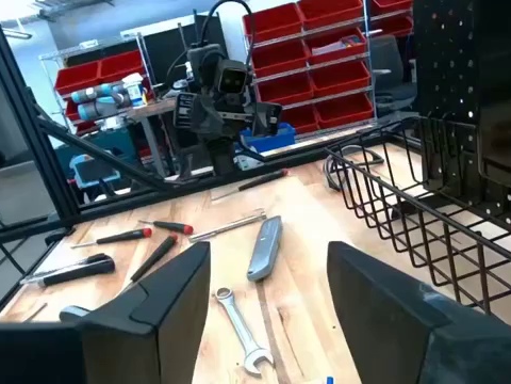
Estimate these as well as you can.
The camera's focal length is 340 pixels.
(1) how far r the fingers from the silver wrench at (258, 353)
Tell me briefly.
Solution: The gap is 0.230 metres.
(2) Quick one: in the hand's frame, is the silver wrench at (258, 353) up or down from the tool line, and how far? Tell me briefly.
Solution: You'd move 0.183 metres down.
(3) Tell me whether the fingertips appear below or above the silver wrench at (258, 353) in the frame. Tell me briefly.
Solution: In the frame, the fingertips are above the silver wrench at (258, 353).
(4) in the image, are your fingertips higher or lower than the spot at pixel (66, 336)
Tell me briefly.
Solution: The fingertips are higher in the image.
